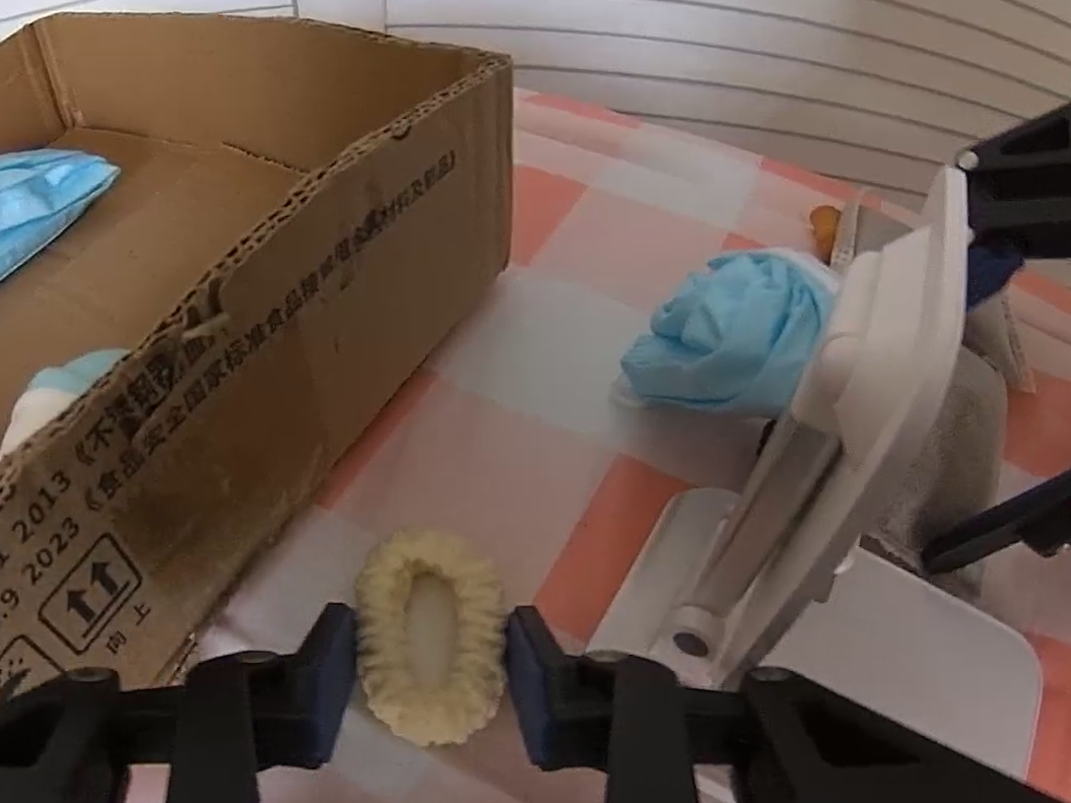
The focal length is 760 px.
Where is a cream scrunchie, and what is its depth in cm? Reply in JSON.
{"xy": [455, 708], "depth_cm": 13.8}
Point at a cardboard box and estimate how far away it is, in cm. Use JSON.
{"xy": [303, 217], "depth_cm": 13.8}
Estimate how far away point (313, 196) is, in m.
0.139
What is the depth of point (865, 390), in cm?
8.0
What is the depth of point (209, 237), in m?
0.240
